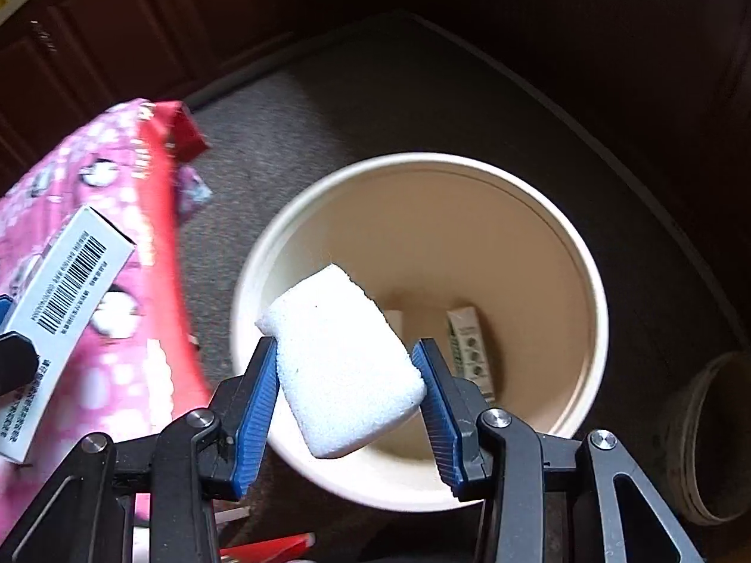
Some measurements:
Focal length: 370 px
Teleop here, how wide is the white sponge so I can set the jaws?
(A) 0.018 metres (B) 0.039 metres
Answer:
(B)
What's the camera depth reading for the white sponge?
(A) 0.224 metres (B) 0.483 metres (C) 0.048 metres (D) 0.104 metres
Answer:
(D)
